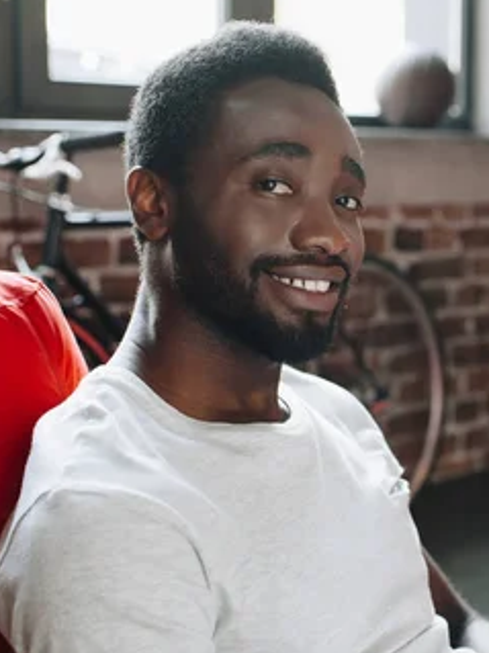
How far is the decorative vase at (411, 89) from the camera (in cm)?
338.1
